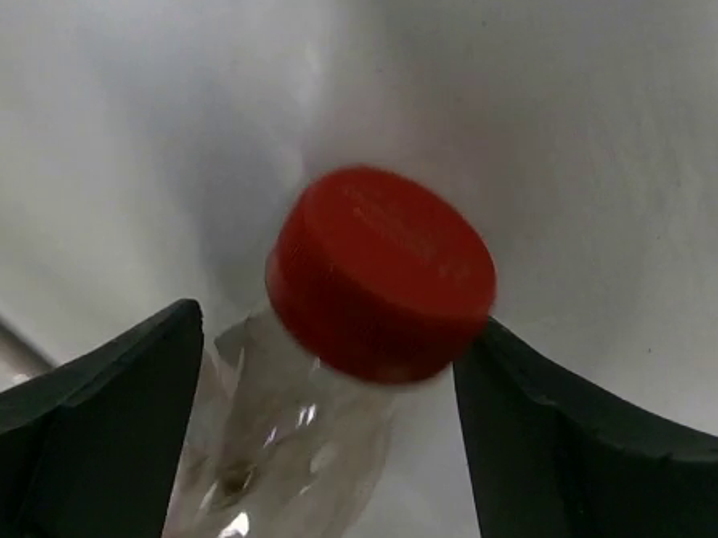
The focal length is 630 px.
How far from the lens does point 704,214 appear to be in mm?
123

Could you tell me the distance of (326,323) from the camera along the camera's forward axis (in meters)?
0.107

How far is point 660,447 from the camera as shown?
0.223ft

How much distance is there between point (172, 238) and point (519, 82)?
0.085 meters

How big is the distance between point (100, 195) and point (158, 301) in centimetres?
3.4

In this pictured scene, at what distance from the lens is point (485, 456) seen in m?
0.116

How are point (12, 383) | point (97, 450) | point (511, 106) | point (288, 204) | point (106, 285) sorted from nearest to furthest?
point (97, 450) → point (511, 106) → point (288, 204) → point (106, 285) → point (12, 383)

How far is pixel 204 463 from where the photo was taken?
0.142 meters

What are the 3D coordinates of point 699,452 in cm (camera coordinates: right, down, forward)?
(3.4, 1.8, 6.4)

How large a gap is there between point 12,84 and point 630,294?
5.43 inches

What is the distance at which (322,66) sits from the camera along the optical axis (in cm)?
11.2

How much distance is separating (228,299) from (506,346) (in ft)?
0.246

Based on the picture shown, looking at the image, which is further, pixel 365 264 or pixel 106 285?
pixel 106 285

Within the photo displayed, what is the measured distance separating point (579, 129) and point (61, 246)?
4.84 inches

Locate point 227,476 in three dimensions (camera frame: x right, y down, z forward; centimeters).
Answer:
(-2.9, 4.5, 13.8)

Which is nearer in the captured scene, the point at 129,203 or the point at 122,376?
the point at 122,376

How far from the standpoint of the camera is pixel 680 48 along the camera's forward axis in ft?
0.334

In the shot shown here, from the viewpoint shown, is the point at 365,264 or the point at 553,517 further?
the point at 365,264

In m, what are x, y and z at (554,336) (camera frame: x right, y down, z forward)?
(0.047, 0.016, 0.152)

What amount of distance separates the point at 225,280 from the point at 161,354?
0.124ft

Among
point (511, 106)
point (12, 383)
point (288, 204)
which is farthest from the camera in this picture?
point (12, 383)

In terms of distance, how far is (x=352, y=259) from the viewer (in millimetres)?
108

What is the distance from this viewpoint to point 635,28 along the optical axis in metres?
0.100
